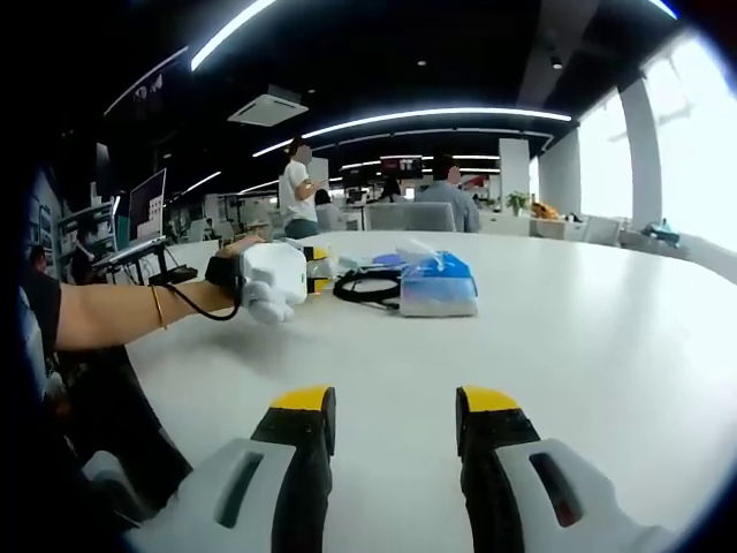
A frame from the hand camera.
<question>Does the camera see the spot at (516, 129) at a greater distance than the spot at (519, 297)?</question>
<answer>Yes.</answer>
<question>Camera distance of the spot at (363, 380)? Measure in m.</question>
<answer>0.20 m.</answer>
<question>How far into the scene is the spot at (370, 113), counting from the camera? Measure in m.</question>
<answer>3.89 m.</answer>
<question>Please report how much more distance separates the camera from the spot at (361, 183) than from the spot at (343, 330). Measure in m.</question>
<answer>4.49 m.</answer>
